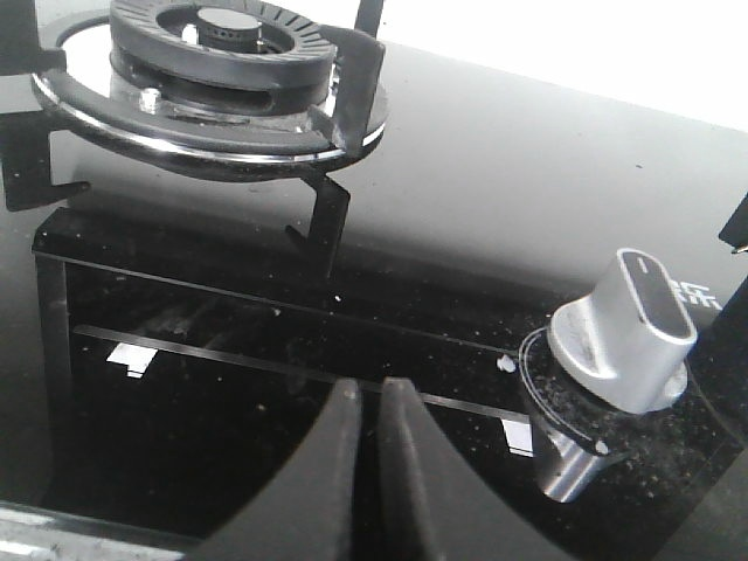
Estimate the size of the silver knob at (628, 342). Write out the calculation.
Physical span ≈ 3.8 cm
Edges: (583, 387), (675, 297)
Apparent span = sqrt((675 - 583)^2 + (387 - 297)^2) = 129 px
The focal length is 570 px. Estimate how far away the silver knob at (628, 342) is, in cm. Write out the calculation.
Distance from the camera = focal length * physical span / apparent span = 570 * 3.8 / 129 = 16.8 cm
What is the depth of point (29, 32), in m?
0.272
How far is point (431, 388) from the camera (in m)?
0.175
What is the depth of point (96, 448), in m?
0.137
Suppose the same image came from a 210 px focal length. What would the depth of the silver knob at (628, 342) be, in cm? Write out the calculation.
Distance from the camera = focal length * physical span / apparent span = 210 * 3.8 / 129 = 6.2 cm
